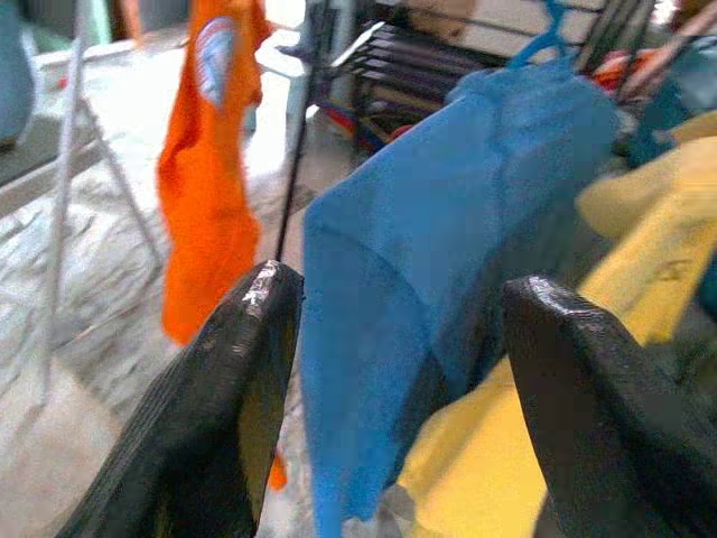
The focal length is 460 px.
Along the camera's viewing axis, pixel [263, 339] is 2.7 in out.
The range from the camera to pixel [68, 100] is 28.9 in.
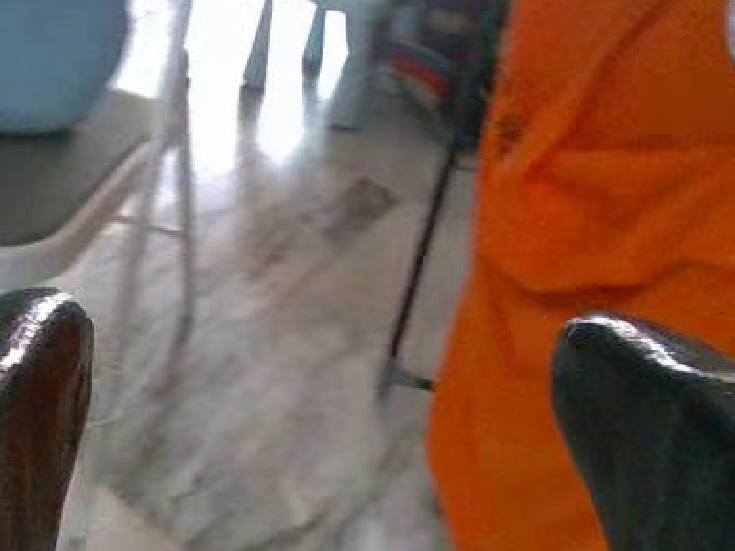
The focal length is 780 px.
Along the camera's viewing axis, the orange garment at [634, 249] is 18.6 in out.
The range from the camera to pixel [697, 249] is 17.5 in.
